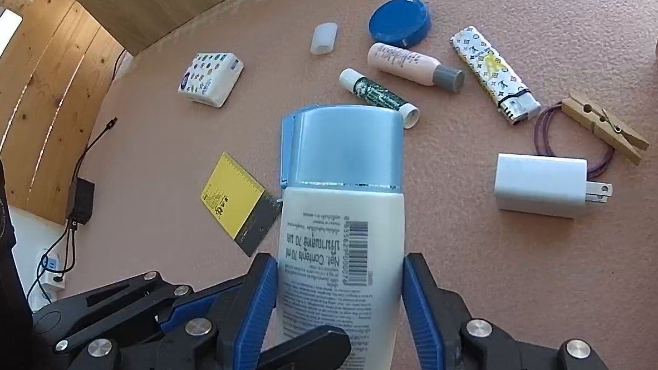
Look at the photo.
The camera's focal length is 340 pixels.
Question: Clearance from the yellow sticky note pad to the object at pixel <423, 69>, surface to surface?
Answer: Approximately 5.0 inches.

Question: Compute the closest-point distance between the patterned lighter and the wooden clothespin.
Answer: Approximately 0.6 inches.

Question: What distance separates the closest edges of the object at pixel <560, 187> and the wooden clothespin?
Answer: Approximately 1.0 inches.

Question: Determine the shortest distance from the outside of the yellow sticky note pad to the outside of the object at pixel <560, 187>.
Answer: Approximately 7.0 inches.

